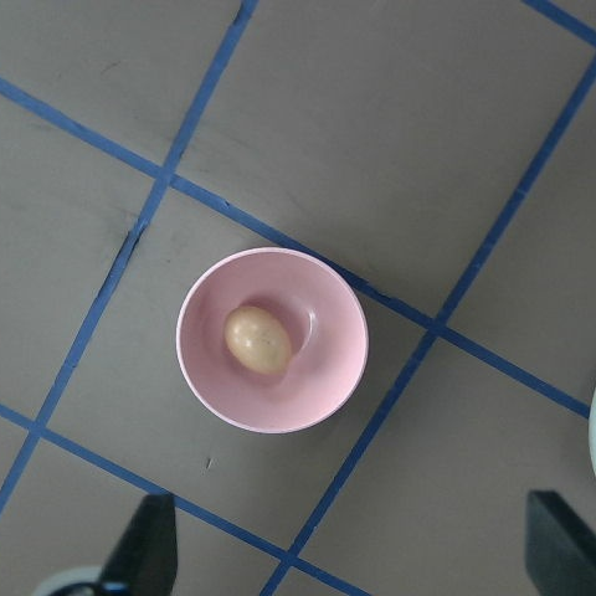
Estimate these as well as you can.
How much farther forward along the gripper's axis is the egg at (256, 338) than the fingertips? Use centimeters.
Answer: 26.5
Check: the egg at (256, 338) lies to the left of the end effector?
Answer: yes
